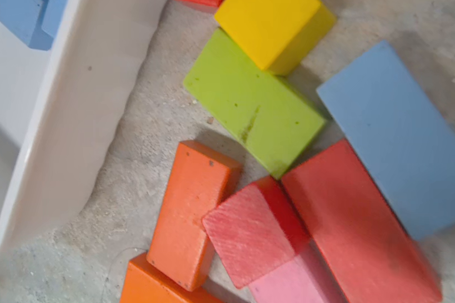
- Is the yellow cube seen at (273,16)'s center x pixel coordinate greater than the long matte sky-blue brick seen at (433,182)'s? Answer in JSON.
- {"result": "no"}
- Which side of the long matte sky-blue brick seen at (433,182) is the yellow cube seen at (273,16) on, right or left? Answer in JSON.
- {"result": "left"}
- If you pan a magnifier downward starting at the photo's top edge, which of the long matte sky-blue brick seen at (433,182) or the green brick seen at (262,111) does it pass over first? Answer in JSON.
- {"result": "the green brick"}
- If the photo were rotated 90 degrees clockwise, which would be further right: the green brick seen at (262,111) or the long matte sky-blue brick seen at (433,182)? Answer in JSON.
- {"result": "the green brick"}
